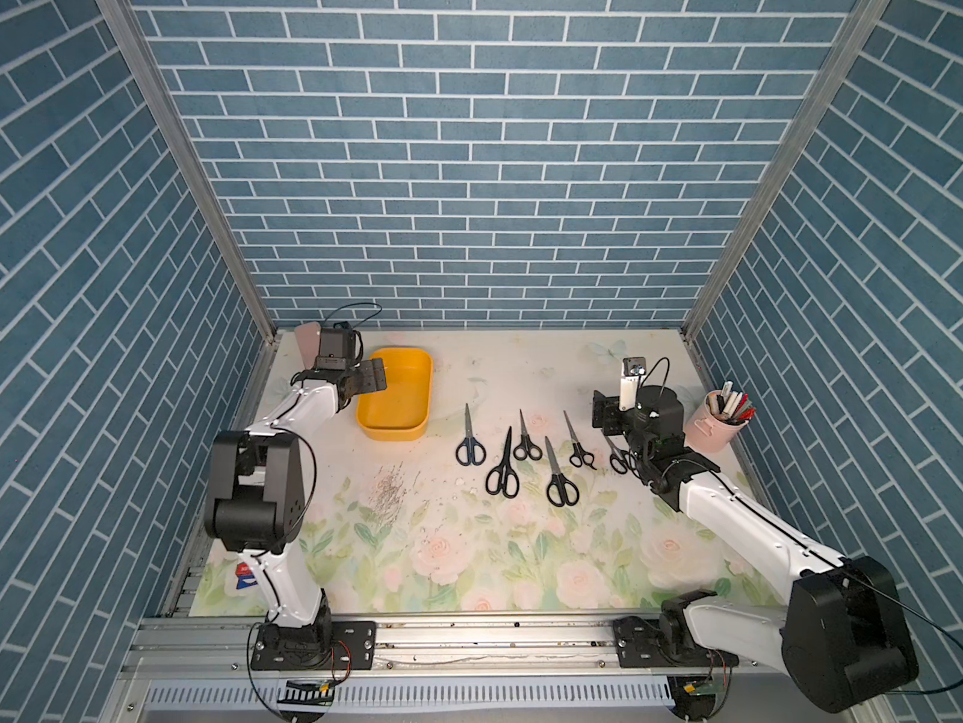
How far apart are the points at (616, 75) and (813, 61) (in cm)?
34.8
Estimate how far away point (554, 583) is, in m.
0.816
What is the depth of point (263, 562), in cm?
53.5
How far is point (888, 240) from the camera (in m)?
0.687
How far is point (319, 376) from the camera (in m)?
0.704
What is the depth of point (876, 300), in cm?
71.2
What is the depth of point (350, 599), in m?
0.804
